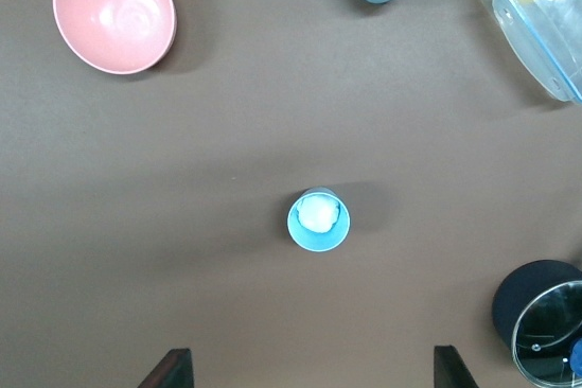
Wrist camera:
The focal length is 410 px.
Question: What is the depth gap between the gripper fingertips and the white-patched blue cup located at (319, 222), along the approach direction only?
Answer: Looks like 41.0 cm.

